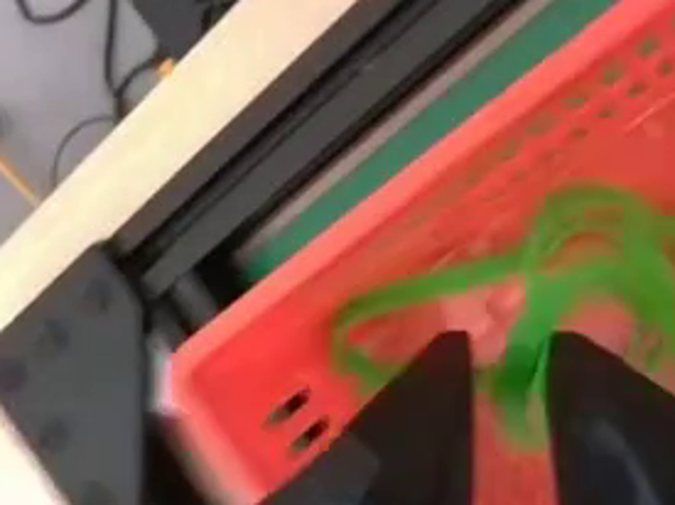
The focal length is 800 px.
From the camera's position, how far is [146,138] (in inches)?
8.45

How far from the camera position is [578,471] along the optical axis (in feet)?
0.280

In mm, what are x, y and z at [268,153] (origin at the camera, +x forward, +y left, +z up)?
(184, 15, 23)

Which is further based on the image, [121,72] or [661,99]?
[121,72]

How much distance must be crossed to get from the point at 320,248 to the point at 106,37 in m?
1.152

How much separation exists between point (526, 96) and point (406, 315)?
0.234ft

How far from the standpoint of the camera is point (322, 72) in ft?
0.563

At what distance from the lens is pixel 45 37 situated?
48.94 inches

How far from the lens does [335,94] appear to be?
0.572 ft

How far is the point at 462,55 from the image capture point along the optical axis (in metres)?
0.167

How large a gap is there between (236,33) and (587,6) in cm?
8.5

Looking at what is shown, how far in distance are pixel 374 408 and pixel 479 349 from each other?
98 mm

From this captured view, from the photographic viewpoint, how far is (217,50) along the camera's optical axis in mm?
201

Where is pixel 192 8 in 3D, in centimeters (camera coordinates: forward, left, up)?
(52.6, 9.2, 15.9)

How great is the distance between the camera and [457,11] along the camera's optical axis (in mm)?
160

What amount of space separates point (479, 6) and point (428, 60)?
0.050 ft

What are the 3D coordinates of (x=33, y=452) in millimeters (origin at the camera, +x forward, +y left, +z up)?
(225, 80, -53)

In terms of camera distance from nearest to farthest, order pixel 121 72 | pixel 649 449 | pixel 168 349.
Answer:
pixel 649 449 → pixel 168 349 → pixel 121 72

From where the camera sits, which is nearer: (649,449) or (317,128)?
(649,449)

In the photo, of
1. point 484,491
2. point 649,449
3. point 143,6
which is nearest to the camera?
point 649,449

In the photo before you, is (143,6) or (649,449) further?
(143,6)

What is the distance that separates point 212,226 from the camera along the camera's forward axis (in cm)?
19.3

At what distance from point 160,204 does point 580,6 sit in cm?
10.7
